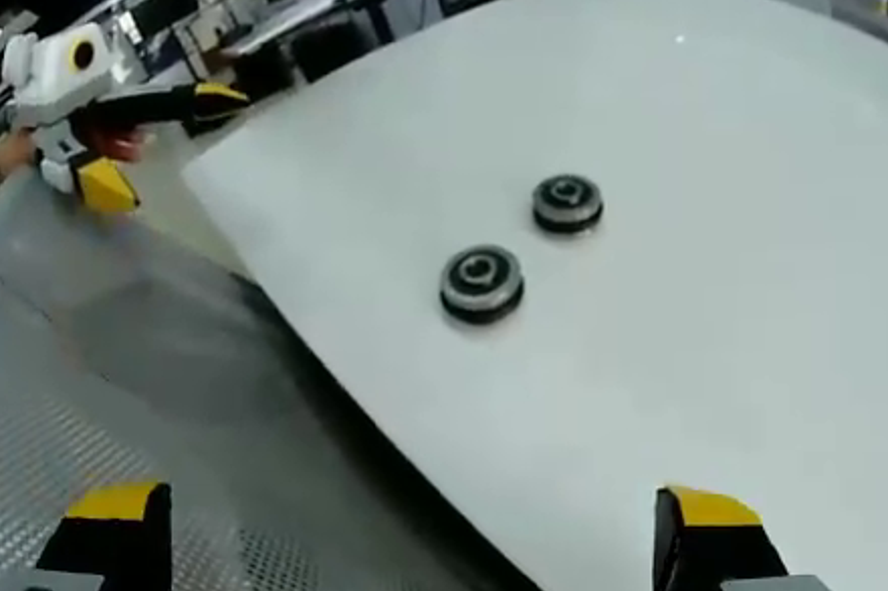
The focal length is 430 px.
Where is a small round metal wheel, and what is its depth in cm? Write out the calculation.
Position in the image: (481, 287)
Endpoints: (442, 285), (523, 285)
Size in the image = 523 − 442 = 81 px
Real size ≈ 4.0 cm
Distance from the camera = focal length × real size / size in the image = 430 × 4.0 / 81 = 21.2 cm
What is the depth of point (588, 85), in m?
0.367
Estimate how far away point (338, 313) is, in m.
0.248
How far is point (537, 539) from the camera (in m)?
0.136
